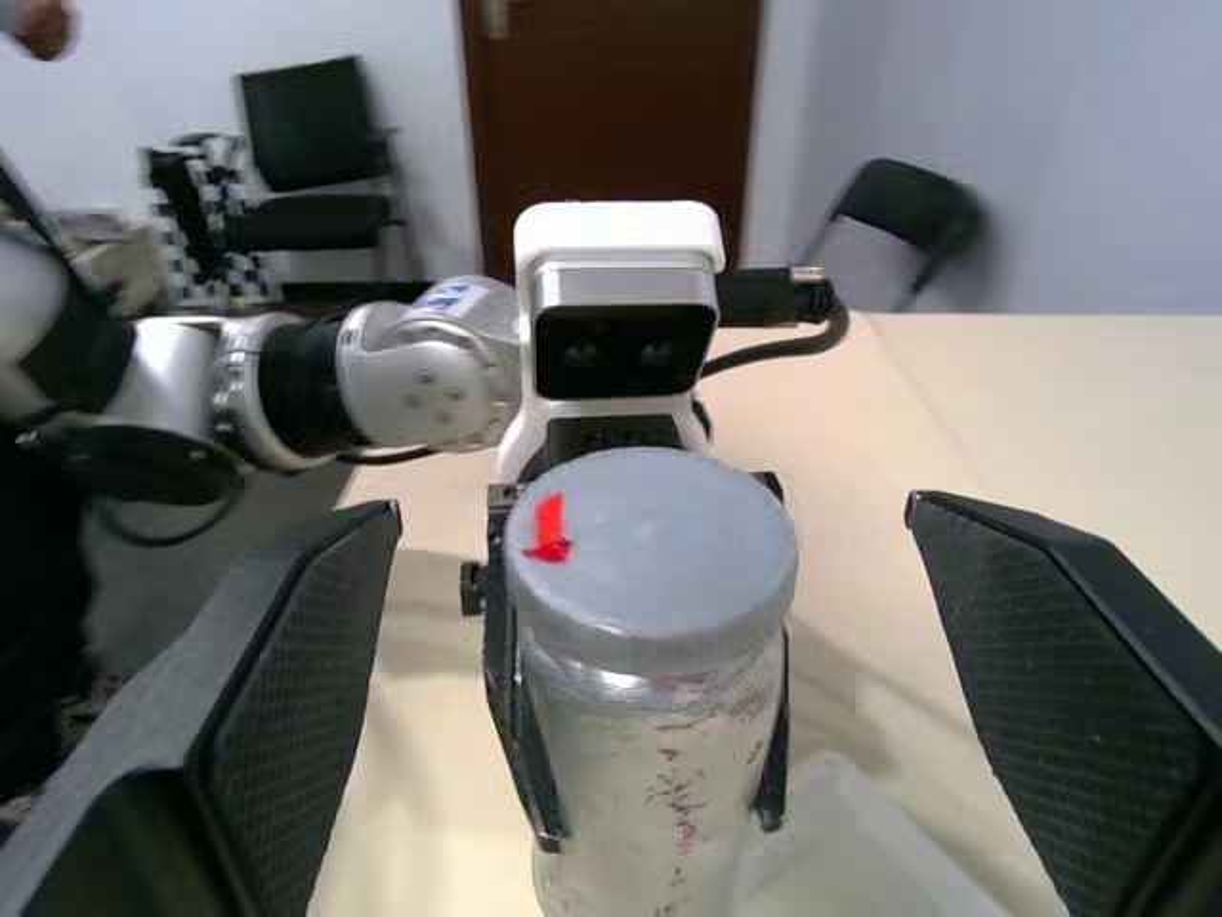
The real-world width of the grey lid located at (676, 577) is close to 1.6 inches.
